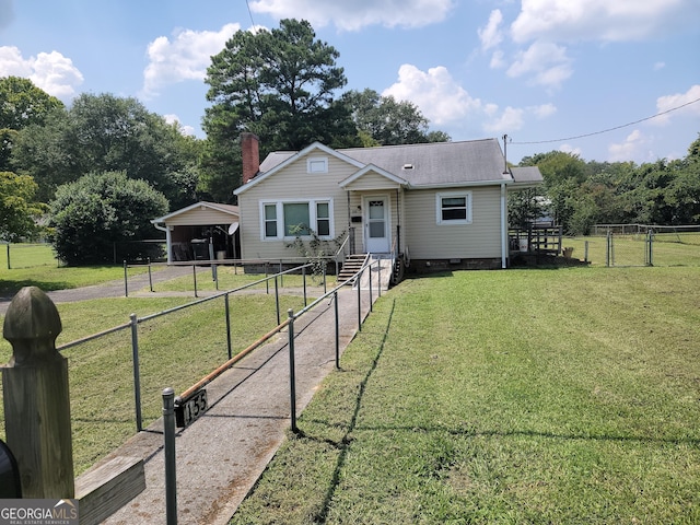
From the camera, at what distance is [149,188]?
30.2 m

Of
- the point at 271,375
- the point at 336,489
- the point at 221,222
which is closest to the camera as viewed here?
the point at 336,489

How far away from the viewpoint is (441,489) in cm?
338

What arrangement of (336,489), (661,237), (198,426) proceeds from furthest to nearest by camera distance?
(661,237), (198,426), (336,489)

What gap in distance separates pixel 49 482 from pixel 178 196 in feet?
154

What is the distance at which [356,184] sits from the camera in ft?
57.0

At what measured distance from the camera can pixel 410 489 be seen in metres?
3.38

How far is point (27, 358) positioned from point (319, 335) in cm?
728

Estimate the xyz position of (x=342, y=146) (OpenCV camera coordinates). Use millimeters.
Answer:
(-594, -9736, 39906)

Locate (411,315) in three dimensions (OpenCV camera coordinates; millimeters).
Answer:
(1254, 1076, 9688)

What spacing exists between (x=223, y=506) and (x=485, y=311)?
764cm

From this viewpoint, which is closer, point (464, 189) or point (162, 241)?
point (464, 189)

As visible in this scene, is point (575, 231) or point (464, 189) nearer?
point (464, 189)

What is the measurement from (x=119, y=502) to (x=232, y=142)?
42.3m

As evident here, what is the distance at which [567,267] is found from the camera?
56.2ft

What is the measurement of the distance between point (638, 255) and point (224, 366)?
22.8 meters

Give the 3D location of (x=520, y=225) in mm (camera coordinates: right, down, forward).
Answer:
(8355, -1800, 23453)

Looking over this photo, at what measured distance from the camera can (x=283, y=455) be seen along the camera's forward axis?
3889 millimetres

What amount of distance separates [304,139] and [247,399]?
3506cm

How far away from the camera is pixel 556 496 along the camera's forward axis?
328 cm

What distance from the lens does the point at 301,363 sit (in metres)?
6.66

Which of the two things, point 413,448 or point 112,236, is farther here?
point 112,236

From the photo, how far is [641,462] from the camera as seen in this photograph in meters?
3.71
